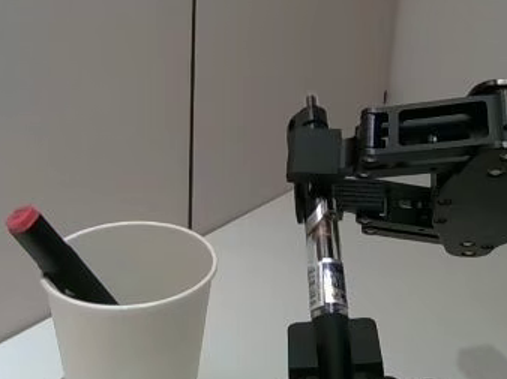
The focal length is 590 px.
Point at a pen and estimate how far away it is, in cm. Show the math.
Position in the image: (65, 270)
Opposite edges: (43, 276), (72, 250)
Apparent span = √((72 − 43)² + (276 − 250)²) = 39 px
Actual span ≈ 1.8 cm
Depth = focal length × actual span / apparent span = 590 × 1.8 / 39 = 27.2 cm
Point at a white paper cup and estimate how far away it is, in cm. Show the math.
Position in the image: (132, 351)
Opposite edges: (55, 332), (199, 356)
Apparent span = √((199 − 55)² + (356 − 332)²) = 146 px
Actual span ≈ 7.3 cm
Depth = focal length × actual span / apparent span = 590 × 7.3 / 146 = 29.5 cm
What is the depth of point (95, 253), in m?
0.337
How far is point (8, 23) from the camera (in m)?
0.351
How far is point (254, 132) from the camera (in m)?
0.598
